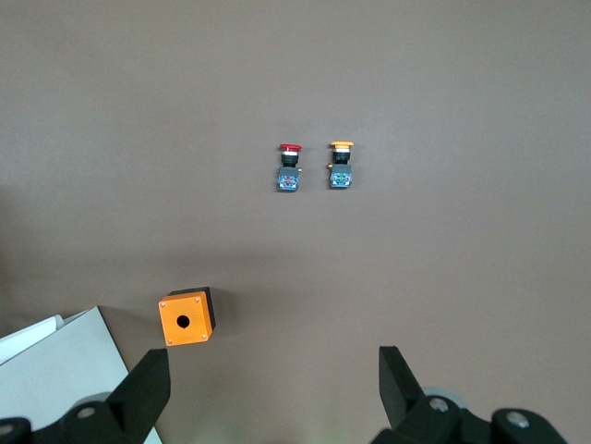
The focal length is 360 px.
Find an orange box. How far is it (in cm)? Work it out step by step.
Location: (187, 318)
Edges: (162, 320), (213, 312)
Apparent span = √((213 - 162)² + (320 - 312)²) = 52 px
Actual span ≈ 8.4 cm
Distance from the camera = focal length × actual span / apparent span = 360 × 8.4 / 52 = 58.2 cm
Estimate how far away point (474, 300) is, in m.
0.653
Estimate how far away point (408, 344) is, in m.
0.662
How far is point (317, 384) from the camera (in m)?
0.670
